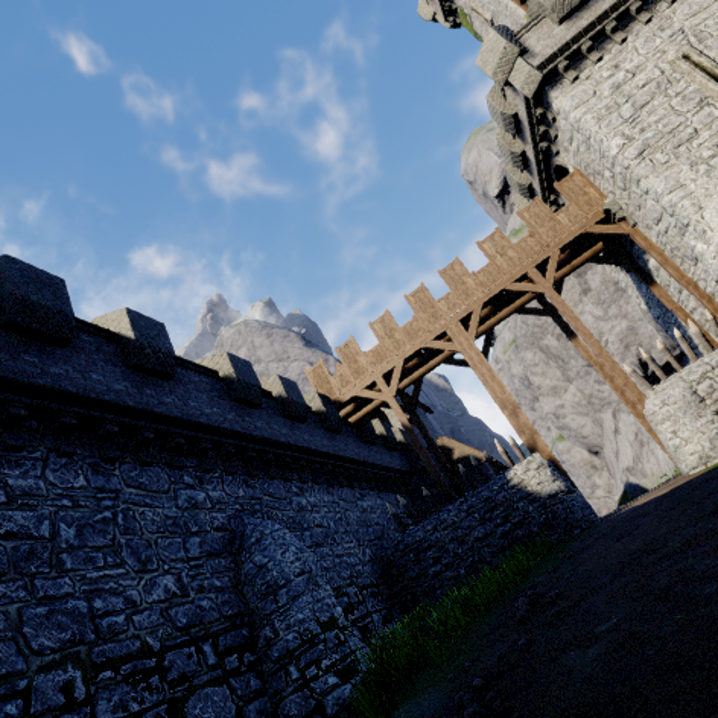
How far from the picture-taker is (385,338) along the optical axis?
2247cm

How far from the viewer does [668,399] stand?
53.2 ft

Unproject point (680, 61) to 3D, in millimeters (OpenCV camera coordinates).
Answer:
(11006, -10090, 16754)

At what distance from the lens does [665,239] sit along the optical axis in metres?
17.5

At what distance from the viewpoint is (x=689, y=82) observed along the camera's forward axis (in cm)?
1655

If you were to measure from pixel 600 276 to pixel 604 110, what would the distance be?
3037 cm

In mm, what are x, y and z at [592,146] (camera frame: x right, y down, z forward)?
(8729, -7843, 18237)

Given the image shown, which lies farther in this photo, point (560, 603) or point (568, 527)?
point (568, 527)

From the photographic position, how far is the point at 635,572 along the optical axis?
7500 mm

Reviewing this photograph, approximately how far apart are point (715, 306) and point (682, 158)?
522 cm

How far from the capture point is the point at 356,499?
20.7 metres

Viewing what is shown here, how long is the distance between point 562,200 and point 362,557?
19652 millimetres

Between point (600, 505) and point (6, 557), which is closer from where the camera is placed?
point (6, 557)

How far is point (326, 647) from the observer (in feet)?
35.3

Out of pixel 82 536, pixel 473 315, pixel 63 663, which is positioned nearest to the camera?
pixel 63 663

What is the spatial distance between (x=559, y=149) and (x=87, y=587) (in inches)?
888

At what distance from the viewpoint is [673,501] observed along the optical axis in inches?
425

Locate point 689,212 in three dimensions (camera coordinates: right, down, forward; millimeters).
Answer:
(10573, -4637, 15426)

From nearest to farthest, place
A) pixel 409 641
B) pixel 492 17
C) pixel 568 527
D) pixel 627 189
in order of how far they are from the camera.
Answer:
pixel 409 641 → pixel 568 527 → pixel 627 189 → pixel 492 17

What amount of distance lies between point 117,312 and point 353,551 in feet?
36.9

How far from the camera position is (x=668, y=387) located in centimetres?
1659

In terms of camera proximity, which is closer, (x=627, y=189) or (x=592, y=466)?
(x=627, y=189)

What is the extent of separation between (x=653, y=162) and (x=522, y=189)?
1047 cm
